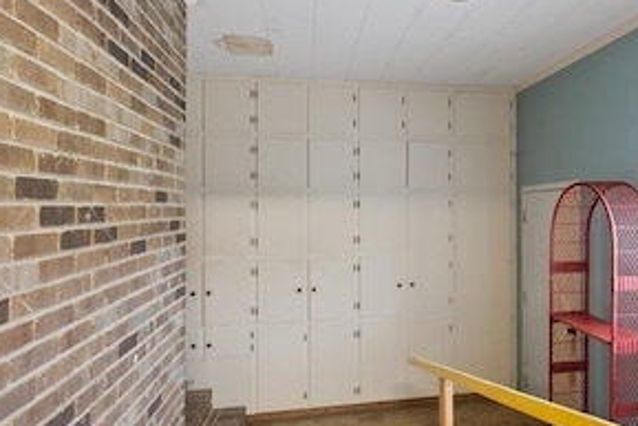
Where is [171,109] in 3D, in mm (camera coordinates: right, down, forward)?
(-672, -504, 2671)

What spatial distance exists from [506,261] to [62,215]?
4254mm

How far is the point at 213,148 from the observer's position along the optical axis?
4.77m

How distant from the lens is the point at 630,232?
9.44 feet

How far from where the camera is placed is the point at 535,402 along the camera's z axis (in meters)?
1.46

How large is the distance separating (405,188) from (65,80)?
11.9ft

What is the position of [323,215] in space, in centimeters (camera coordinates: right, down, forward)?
(10, 2, 482)

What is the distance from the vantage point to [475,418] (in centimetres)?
436

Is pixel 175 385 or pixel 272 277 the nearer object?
pixel 175 385

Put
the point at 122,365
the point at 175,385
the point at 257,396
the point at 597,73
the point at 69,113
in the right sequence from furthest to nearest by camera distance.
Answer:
1. the point at 257,396
2. the point at 597,73
3. the point at 175,385
4. the point at 122,365
5. the point at 69,113

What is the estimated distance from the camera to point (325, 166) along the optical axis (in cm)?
481

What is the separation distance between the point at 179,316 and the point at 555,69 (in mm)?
3367

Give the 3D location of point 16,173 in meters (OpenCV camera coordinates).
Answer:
(-0.67, -0.09, 1.34)

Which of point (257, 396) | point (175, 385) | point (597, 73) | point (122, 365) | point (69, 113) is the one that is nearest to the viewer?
point (69, 113)

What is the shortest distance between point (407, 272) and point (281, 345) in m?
1.33

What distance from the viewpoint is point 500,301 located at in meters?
4.86

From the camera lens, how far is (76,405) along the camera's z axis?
1616 millimetres

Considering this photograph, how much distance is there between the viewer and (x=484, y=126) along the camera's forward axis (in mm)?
4841

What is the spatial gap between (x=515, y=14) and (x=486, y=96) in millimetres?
1996

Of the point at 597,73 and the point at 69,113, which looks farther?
the point at 597,73

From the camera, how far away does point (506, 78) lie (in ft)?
14.5

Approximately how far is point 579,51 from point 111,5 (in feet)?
10.2

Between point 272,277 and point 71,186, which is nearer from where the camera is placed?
point 71,186
